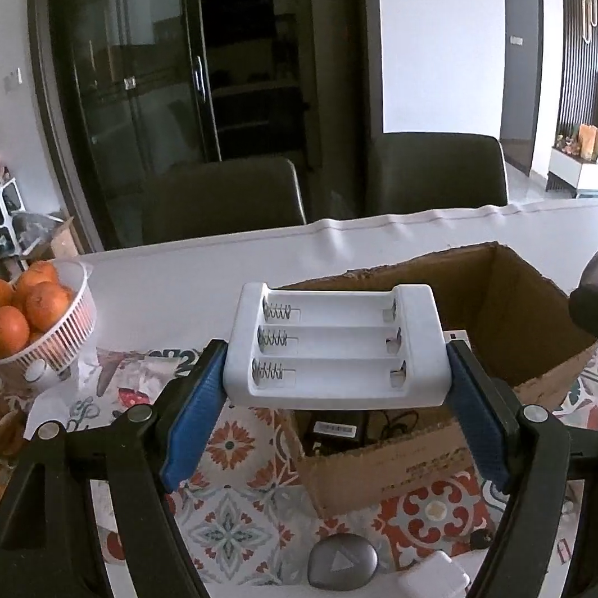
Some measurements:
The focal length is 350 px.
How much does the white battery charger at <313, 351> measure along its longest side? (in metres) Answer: 0.072
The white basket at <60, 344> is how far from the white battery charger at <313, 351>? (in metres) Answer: 0.452
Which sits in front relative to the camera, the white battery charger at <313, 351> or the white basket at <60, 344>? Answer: white battery charger
